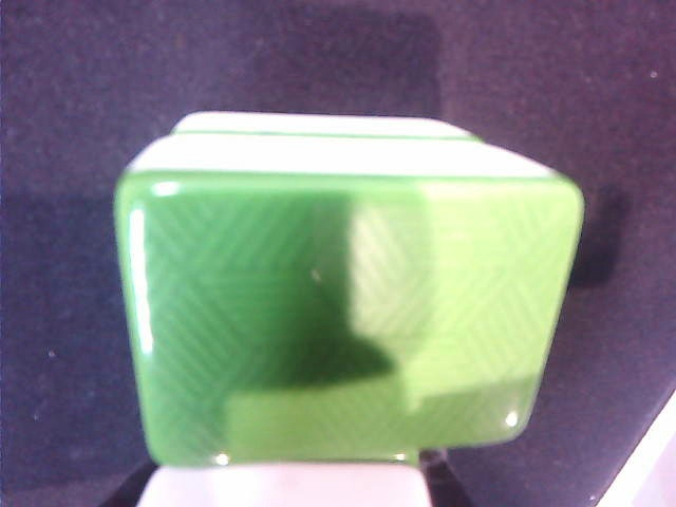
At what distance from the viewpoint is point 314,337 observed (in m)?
0.048

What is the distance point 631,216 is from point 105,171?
0.335ft

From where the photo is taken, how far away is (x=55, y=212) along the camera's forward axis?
0.269ft

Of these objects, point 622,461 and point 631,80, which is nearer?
point 631,80

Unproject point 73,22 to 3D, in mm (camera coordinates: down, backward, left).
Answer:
(-34, -71, 41)

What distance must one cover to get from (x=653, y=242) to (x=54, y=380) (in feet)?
0.417

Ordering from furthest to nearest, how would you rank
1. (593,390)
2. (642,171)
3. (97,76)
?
(593,390), (642,171), (97,76)

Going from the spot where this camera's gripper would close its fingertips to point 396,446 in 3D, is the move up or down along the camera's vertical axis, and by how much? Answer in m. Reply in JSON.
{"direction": "up", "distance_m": 0.016}

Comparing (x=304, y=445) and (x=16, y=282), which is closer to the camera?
(x=304, y=445)

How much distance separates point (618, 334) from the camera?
0.114 metres

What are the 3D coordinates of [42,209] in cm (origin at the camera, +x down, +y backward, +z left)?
(-0.8, -8.1, 5.1)

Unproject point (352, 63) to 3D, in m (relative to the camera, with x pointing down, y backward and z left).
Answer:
(-0.032, -0.080, -0.001)

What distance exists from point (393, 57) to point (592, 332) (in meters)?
0.078

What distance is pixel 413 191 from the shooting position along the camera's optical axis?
0.141 feet

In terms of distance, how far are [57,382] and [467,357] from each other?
0.275ft

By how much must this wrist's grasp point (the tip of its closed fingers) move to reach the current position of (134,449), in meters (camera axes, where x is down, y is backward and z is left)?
(0.004, -0.009, 0.037)

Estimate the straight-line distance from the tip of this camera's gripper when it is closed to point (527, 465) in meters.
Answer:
0.068

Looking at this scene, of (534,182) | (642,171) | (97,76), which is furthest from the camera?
(642,171)

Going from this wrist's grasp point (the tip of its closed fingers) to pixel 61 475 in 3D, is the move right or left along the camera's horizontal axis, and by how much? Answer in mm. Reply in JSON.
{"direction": "left", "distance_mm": 52}

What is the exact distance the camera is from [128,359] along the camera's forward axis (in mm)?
95

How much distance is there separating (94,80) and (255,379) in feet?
0.184

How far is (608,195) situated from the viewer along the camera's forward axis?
0.098 metres

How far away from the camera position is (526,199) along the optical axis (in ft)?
0.145

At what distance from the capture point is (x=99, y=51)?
73 millimetres

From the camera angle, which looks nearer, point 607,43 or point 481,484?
point 607,43

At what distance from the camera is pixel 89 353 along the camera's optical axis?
93mm

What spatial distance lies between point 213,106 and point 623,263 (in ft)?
0.298
